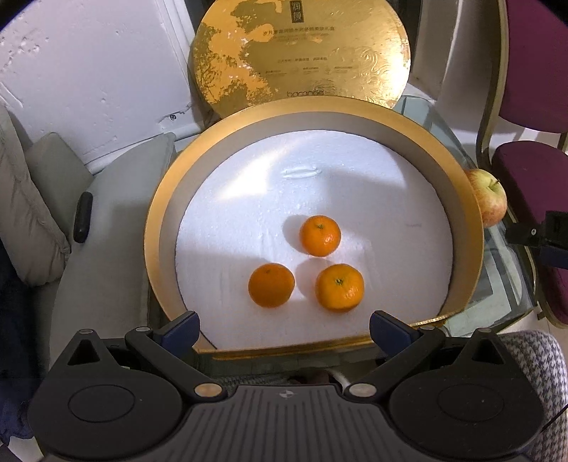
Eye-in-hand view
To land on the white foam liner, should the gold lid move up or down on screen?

down

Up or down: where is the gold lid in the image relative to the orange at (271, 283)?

up

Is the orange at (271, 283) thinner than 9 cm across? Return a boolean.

true

